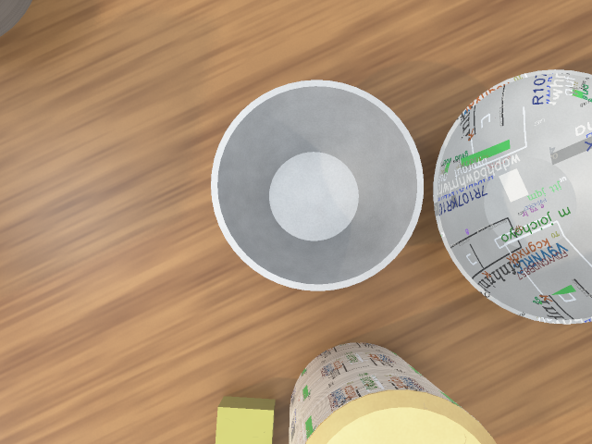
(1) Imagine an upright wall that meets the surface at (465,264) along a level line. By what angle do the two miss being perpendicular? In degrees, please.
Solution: 56
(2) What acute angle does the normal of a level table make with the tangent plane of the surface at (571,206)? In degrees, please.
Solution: 90
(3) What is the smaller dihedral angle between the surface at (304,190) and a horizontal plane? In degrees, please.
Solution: 0
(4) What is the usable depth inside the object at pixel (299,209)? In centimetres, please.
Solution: 4.1
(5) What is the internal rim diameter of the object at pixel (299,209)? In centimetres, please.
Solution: 8.4
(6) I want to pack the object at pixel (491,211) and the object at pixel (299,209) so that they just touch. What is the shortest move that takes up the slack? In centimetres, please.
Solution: 1.0
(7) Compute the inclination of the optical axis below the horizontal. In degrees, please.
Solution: 85
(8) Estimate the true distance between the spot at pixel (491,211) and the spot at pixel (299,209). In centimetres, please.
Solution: 9.6
